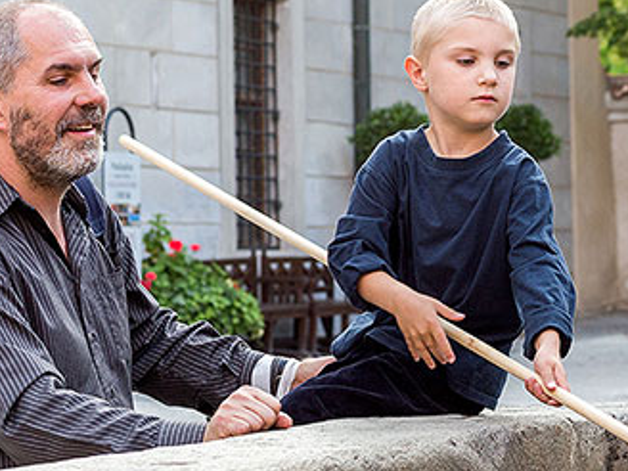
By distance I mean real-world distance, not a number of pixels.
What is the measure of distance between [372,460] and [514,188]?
871 millimetres

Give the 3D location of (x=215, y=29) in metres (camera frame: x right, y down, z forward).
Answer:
(-0.83, -1.74, 16.54)

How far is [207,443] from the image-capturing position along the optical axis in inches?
134

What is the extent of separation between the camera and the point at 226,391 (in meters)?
4.08

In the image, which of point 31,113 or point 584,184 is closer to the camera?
point 31,113

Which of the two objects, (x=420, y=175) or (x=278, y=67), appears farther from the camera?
(x=278, y=67)

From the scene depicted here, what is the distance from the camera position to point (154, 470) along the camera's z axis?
9.71ft

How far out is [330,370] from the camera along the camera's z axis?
164 inches

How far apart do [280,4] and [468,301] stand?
13.6 meters

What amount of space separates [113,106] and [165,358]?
11.1 meters

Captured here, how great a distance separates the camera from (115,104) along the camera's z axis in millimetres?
15290

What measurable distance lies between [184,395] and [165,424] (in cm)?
60

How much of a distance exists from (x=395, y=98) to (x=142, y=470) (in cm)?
1591

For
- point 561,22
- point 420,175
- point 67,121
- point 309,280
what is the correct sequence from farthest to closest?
point 561,22 → point 309,280 → point 420,175 → point 67,121

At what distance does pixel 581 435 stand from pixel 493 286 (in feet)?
1.48

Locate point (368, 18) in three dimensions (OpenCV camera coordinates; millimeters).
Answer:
(512, -2032, 18162)

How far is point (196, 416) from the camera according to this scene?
31.9ft

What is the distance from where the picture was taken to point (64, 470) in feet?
9.64

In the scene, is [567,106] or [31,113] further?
[567,106]

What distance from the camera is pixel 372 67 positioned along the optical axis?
723 inches

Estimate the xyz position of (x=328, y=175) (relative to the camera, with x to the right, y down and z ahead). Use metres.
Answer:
(0.13, -0.55, 17.73)

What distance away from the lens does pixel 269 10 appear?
17.6 m

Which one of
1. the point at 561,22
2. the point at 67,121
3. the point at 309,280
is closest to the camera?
the point at 67,121
